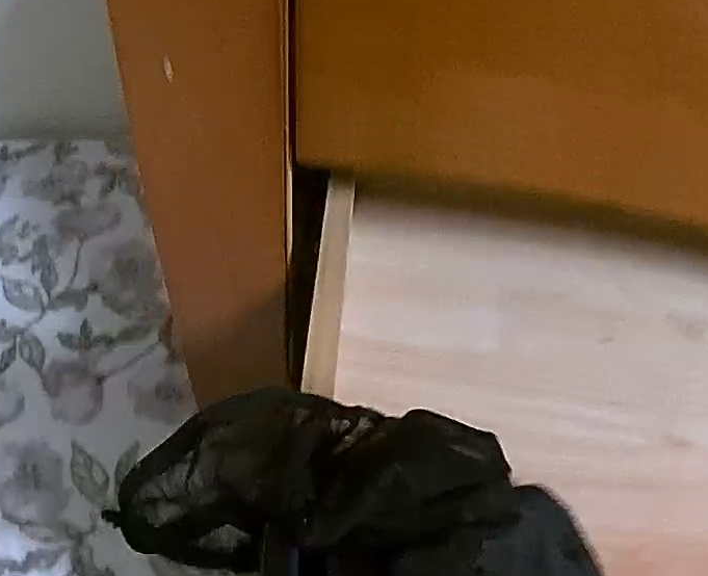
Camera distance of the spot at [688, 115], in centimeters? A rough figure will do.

17 centimeters

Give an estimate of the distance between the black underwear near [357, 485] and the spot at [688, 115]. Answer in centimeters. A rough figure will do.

14 centimeters

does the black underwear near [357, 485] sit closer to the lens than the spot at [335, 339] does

yes

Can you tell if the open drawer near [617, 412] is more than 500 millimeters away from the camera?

no

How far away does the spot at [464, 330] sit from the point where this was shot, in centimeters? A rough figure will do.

28 centimeters

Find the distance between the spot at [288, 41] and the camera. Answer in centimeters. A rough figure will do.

16 centimeters

